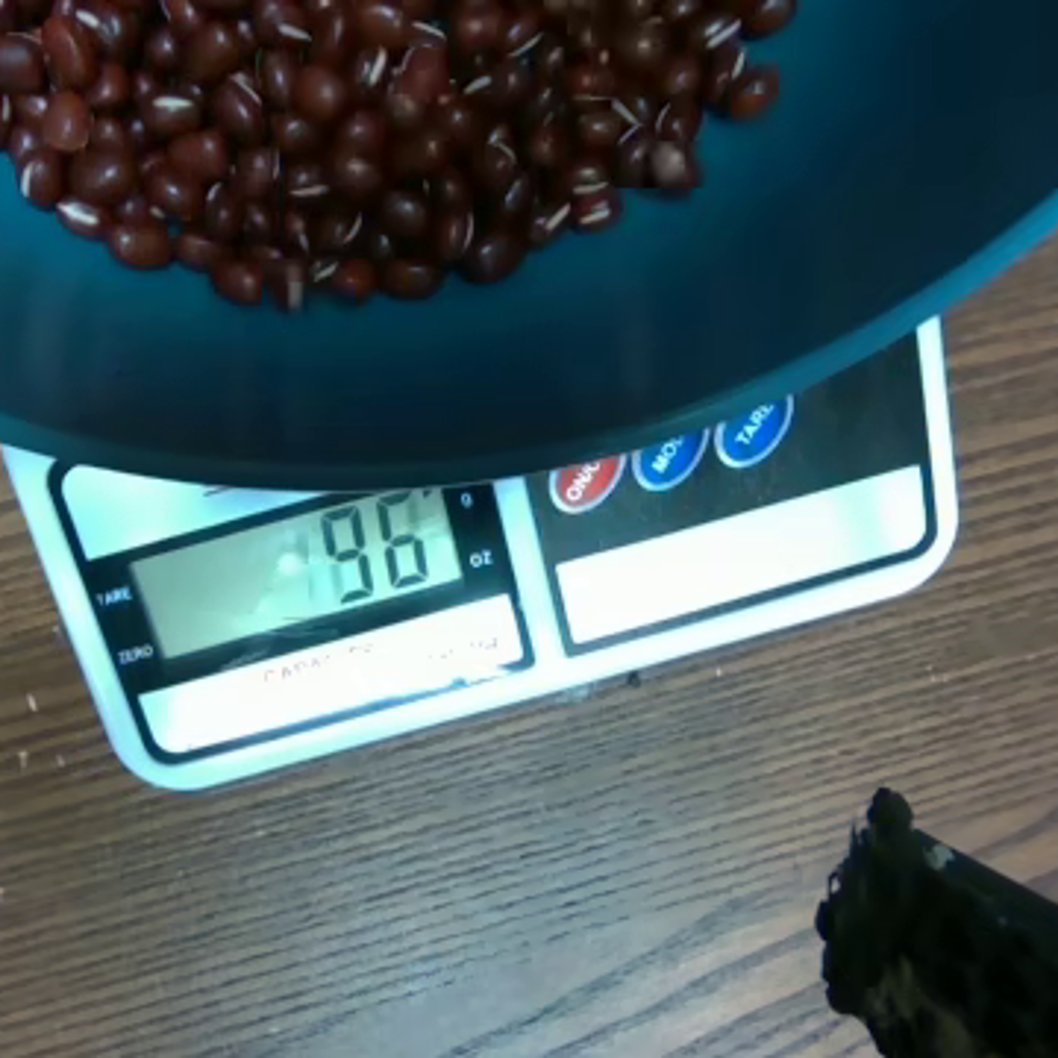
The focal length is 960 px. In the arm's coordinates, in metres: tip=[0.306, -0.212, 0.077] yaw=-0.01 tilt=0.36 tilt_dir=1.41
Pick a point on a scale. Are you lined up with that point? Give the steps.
Scale: pixel (301, 621)
Spot straight below the gripper: (377, 687)
Error right in the picture ≈ -0.012 m
Error up in the picture ≈ 0.012 m
Picture right, in the arm's axes = (cos(yaw), sin(yaw)) = (cos(-0.01), sin(-0.01)) = (1.000, -0.010)
Picture up, in the arm's axes = (-sin(yaw), cos(yaw)) = (0.010, 1.000)
Move = error right × picture right + error up × picture up = -0.012 × (1.000, -0.010) + 0.012 × (0.010, 1.000) = (-0.012, 0.012) m
Target = tip + move = (0.306, -0.212) + (-0.012, 0.012) = (0.294, -0.200) m
Length of the move = √((-0.012)² + 0.012²) = 0.017 m
Lined up (within 0.02 m)? 0.017 < 0.02, so yes
